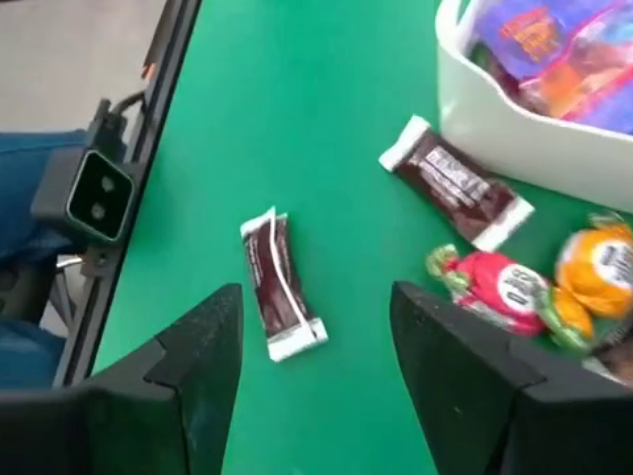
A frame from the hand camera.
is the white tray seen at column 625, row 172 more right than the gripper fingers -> yes
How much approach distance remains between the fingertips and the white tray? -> Measured along the approach axis, the fingertips are short of the white tray by 77 mm.
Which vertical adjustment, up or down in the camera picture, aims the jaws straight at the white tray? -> To be aimed dead at the white tray, I should move in my camera view up.
